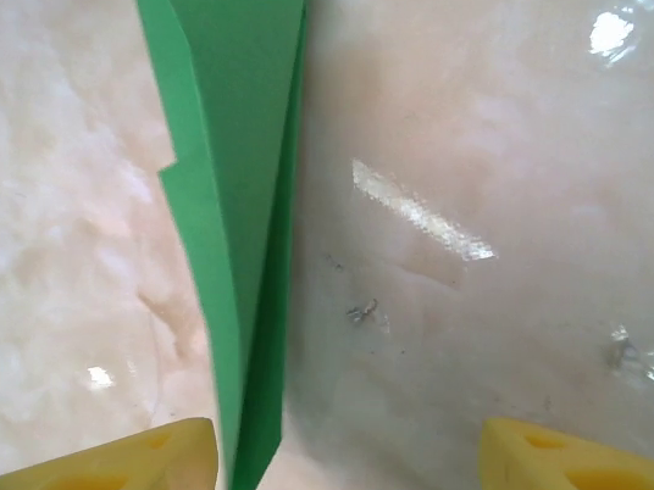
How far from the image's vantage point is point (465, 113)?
11.0 centimetres

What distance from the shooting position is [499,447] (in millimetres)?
80

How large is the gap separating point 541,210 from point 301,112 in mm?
63

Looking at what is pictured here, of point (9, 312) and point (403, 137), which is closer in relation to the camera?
point (403, 137)

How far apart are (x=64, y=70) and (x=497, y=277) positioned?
0.490 feet

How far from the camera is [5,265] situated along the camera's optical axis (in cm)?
16.5

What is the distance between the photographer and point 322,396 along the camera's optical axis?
11.8 cm

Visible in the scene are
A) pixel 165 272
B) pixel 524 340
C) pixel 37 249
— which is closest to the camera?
pixel 524 340

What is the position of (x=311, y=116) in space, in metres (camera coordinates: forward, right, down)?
(0.125, -0.004, -0.033)

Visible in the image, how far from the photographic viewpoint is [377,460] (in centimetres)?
11.2

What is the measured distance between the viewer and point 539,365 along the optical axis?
100mm

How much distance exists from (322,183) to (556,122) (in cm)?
5.6

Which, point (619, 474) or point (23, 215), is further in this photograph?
point (23, 215)

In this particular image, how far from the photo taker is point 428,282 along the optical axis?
0.362ft

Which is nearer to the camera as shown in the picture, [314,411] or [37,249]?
[314,411]

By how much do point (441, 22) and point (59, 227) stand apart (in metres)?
0.129

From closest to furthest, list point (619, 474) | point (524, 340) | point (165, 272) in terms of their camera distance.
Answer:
point (619, 474), point (524, 340), point (165, 272)

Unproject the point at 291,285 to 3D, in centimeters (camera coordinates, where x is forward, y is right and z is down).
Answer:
(12.4, -0.9, 1.1)

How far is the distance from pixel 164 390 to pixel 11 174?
0.094 metres

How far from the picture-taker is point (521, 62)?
0.106 meters

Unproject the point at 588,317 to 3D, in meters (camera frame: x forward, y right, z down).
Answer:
(0.097, 0.055, 0.015)

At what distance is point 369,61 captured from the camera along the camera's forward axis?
120 millimetres

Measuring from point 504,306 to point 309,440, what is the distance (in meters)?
0.058
